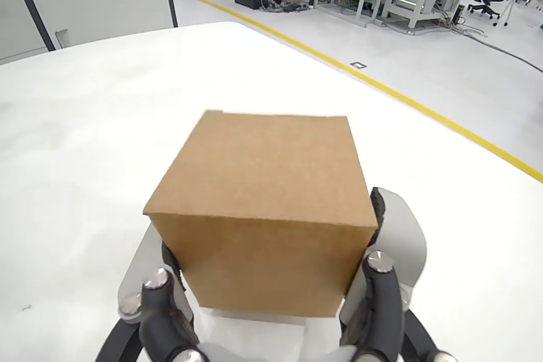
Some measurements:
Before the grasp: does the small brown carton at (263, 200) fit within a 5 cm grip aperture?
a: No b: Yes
a
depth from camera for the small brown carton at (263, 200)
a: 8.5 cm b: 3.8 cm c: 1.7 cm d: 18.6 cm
a
